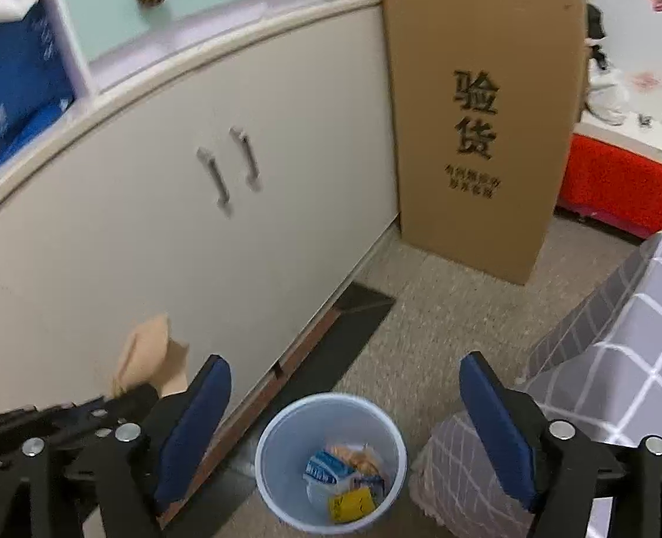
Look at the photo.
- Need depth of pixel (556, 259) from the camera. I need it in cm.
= 102.0
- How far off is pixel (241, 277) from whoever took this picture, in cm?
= 67.7
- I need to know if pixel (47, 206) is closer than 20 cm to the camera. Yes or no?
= no
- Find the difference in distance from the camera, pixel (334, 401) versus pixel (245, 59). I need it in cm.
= 11.6
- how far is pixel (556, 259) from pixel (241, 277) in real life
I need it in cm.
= 96.7
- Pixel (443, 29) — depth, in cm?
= 61.7
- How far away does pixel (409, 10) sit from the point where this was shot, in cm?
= 62.4
